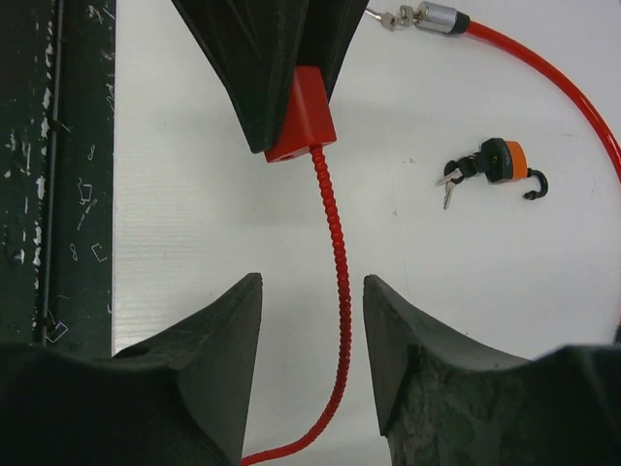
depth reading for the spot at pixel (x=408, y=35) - 16.4 in
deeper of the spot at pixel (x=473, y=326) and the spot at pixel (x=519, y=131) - the spot at pixel (x=519, y=131)
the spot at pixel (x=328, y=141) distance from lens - 5.9 in
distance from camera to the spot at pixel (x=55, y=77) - 11.5 in
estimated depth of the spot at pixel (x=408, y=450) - 3.3 in
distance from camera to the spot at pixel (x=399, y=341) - 3.4 in
